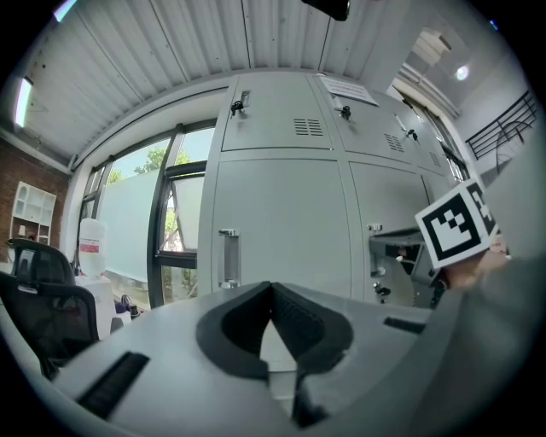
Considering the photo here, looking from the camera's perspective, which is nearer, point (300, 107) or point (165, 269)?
point (300, 107)

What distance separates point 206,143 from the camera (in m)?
1.207

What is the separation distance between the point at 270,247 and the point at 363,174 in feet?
0.845

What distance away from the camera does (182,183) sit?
112.9 centimetres

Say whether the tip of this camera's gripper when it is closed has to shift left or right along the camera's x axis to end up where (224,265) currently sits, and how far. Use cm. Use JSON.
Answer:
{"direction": "left", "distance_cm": 9.1}

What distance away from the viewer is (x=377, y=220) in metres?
0.226

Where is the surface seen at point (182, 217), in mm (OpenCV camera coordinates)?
(-870, -10, 1115)

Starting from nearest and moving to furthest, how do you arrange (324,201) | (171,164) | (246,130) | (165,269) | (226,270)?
(226,270)
(324,201)
(246,130)
(165,269)
(171,164)

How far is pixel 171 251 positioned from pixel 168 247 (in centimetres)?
14.9

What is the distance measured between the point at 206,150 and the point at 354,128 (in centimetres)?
137.2

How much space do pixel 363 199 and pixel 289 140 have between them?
0.679 feet

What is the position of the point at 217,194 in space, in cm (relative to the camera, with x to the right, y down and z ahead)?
(-10.8, -4.7, 24.0)

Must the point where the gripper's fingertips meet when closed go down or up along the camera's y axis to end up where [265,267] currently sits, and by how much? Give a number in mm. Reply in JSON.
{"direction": "down", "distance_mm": 32}

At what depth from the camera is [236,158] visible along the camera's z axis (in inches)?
10.07

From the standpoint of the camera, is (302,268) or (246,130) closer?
(302,268)

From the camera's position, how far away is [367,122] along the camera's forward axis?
28.5cm

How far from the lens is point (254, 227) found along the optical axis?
226mm

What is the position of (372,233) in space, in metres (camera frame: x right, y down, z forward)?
(0.203, 0.031, 0.221)

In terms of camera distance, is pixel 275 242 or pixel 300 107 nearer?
pixel 275 242

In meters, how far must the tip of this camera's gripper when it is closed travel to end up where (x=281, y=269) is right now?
0.108

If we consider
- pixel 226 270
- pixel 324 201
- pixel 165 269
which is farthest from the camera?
pixel 165 269

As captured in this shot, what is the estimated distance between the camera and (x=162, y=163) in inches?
40.66

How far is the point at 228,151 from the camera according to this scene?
0.260 meters

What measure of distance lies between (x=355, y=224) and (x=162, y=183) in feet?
4.897

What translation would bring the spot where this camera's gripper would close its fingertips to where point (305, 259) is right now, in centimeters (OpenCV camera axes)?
(5.1, 1.9, 10.5)

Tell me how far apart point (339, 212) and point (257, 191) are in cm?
16.4

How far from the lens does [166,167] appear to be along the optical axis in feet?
3.399
